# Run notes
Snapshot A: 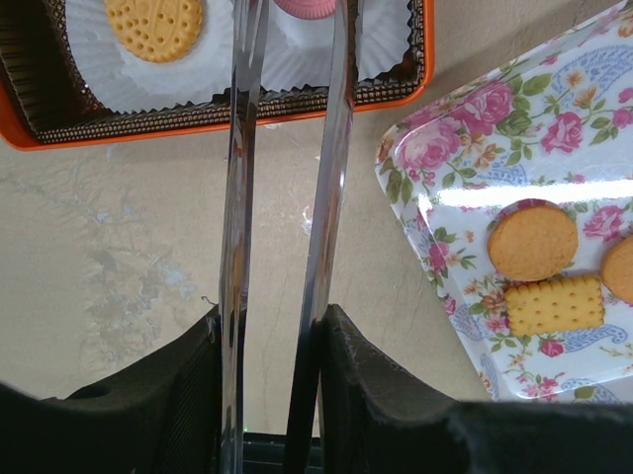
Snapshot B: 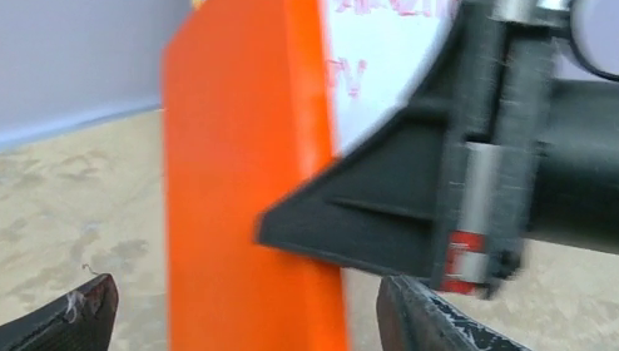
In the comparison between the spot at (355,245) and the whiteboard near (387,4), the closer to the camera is the spot at (355,245).
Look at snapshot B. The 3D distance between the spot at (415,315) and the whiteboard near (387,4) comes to 20.4in.
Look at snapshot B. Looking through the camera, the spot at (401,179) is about 7.8in away.
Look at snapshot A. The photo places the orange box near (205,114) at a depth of 7.3in.
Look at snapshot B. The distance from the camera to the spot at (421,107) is 7.5in.
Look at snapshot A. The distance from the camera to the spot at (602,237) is 8.7in.
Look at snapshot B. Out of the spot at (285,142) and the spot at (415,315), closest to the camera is the spot at (415,315).
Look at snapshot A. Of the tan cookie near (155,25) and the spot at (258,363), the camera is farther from the spot at (258,363).
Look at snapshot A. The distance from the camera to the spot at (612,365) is 10.0in.
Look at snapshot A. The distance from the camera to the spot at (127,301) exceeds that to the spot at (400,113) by 3.4in.
